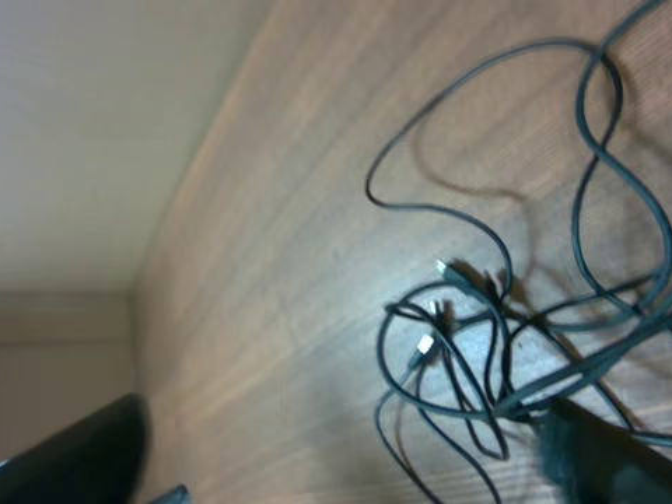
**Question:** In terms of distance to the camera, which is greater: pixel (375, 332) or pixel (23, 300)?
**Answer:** pixel (23, 300)

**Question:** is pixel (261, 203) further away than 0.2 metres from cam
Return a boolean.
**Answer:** true

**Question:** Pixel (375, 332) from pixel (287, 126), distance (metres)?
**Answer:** 0.249

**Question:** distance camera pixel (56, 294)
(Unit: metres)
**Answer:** 0.983

